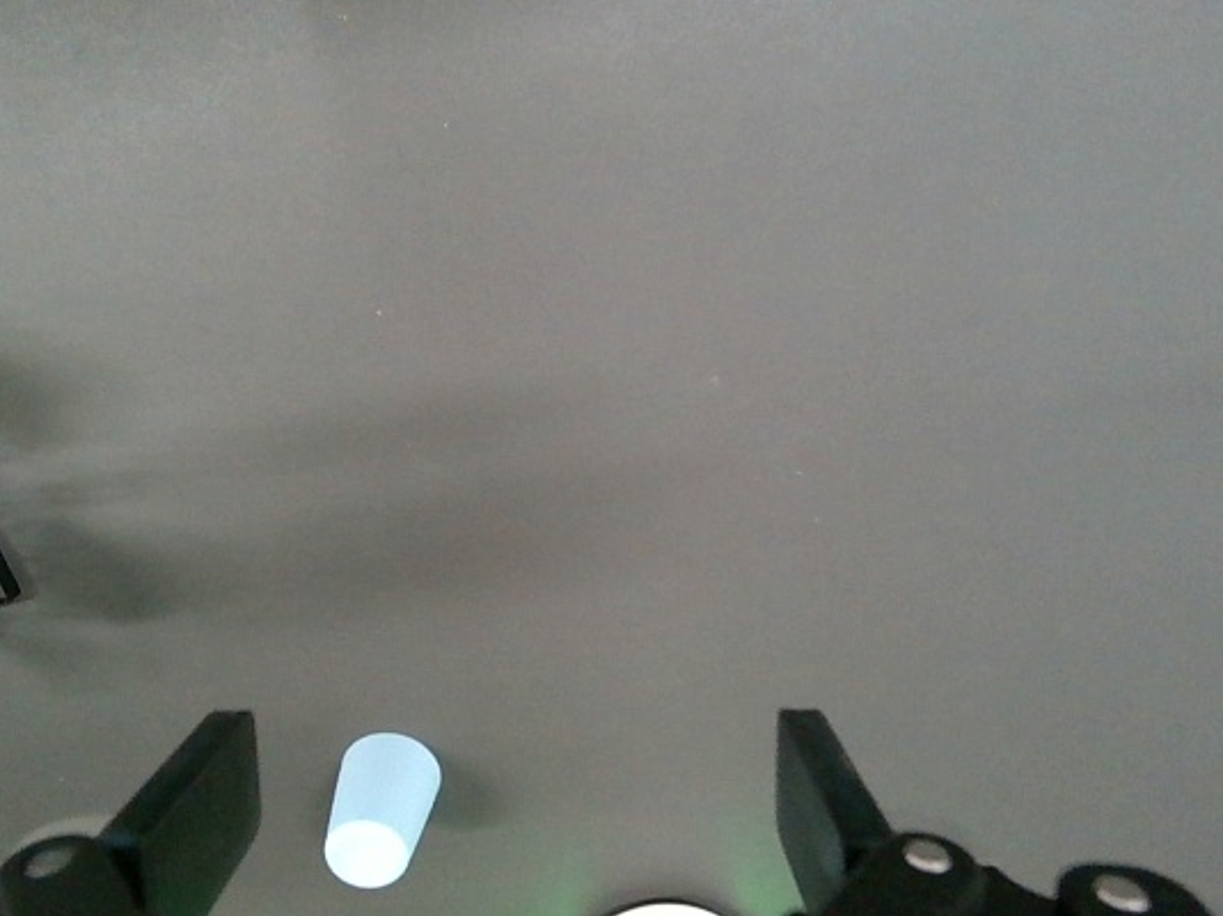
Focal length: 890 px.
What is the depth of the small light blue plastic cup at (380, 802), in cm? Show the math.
True size ~ 10.7 cm
Edge pixels: (353, 885), (403, 735)
Apparent size = sqrt((403 - 353)**2 + (885 - 735)**2) = 158 px
Distance = focal length * true size / apparent size = 890 * 10.7 / 158 = 60.3 cm
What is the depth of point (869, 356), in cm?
56.6
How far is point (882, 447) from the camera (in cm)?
58.6
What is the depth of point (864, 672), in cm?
64.3
